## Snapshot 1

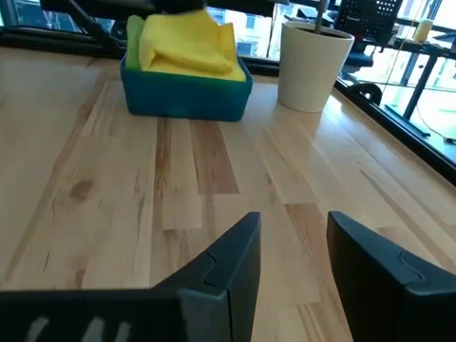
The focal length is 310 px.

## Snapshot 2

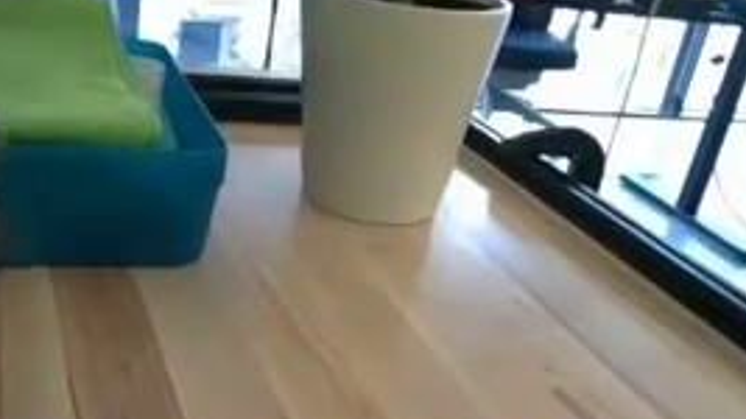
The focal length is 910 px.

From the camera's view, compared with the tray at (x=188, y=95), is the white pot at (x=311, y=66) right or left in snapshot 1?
right
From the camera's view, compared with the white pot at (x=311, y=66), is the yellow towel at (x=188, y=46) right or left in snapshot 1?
left
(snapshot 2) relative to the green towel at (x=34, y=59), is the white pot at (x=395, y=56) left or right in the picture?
right
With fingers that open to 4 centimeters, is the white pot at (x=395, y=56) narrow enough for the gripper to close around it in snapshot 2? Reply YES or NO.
NO
